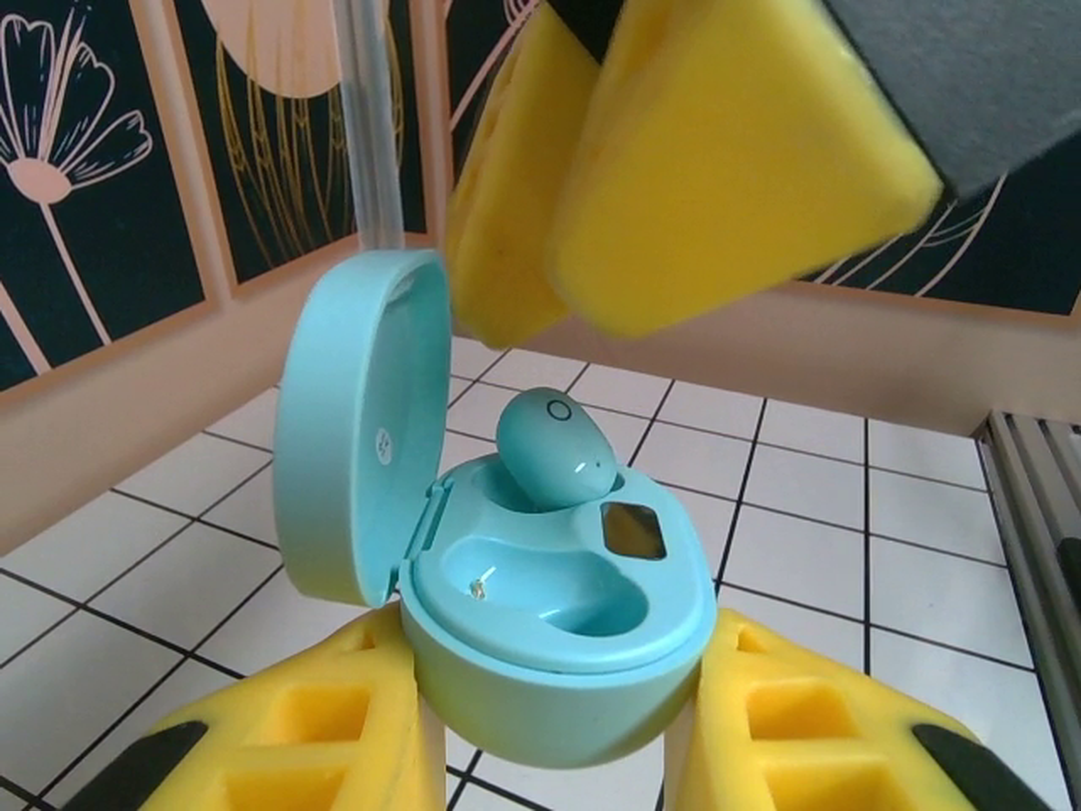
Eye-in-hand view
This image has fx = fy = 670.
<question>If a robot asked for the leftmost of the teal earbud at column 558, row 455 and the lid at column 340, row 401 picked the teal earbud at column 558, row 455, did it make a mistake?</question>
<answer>Yes.</answer>
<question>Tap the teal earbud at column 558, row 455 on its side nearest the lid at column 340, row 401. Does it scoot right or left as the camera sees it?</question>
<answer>Right.</answer>
